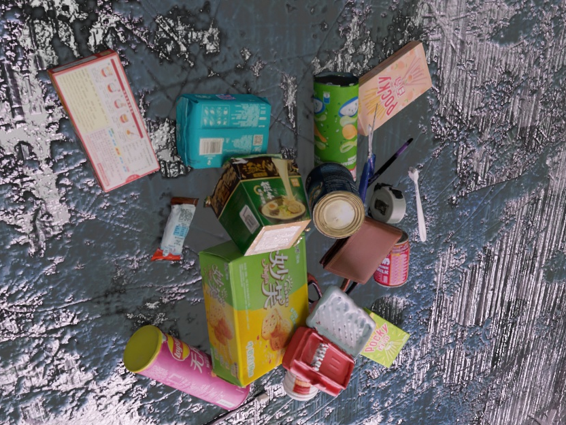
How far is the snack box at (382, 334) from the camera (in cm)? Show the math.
Edges: (364, 309), (409, 336)
Actual size ≈ 10.6 cm
Apparent size = √((409 − 364)² + (336 − 309)²) = 52 px
Focal length ≈ 620 px
Distance = focal length × actual size / apparent size = 620 × 10.6 / 52 = 126.4 cm
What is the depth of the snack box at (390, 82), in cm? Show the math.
Edges: (420, 42), (359, 133)
Actual size ≈ 17.8 cm
Apparent size = √((420 − 359)² + (133 − 42)²) = 110 px
Distance = focal length × actual size / apparent size = 620 × 17.8 / 110 = 100.3 cm
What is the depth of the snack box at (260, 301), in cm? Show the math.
Edges: (231, 242), (232, 383)
Actual size ≈ 21.8 cm
Apparent size = √((232 − 231)² + (383 − 242)²) = 141 px
Distance = focal length × actual size / apparent size = 620 × 21.8 / 141 = 95.9 cm
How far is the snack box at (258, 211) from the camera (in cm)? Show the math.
Edges: (205, 204), (308, 204)
Actual size ≈ 14.3 cm
Apparent size = 308 − 205 = 103 px
Distance = focal length × actual size / apparent size = 620 × 14.3 / 103 = 86.1 cm
